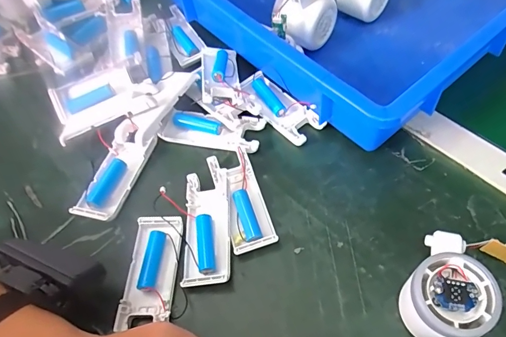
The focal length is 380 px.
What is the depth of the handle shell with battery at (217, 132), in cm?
38.4
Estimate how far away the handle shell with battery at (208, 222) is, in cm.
33.6
